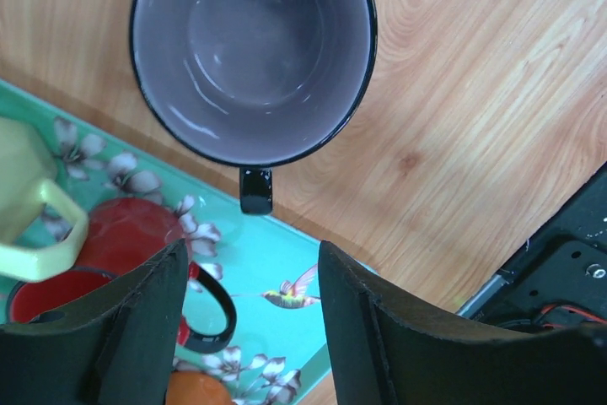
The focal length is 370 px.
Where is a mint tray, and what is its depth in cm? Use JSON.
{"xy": [253, 251], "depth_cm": 27.2}
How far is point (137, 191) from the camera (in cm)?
25.0
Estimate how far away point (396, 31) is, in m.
0.20
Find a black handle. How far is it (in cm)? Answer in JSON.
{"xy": [255, 177], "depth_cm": 16.6}
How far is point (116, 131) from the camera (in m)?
0.23
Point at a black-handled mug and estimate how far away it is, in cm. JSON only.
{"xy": [253, 88], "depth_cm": 20.8}
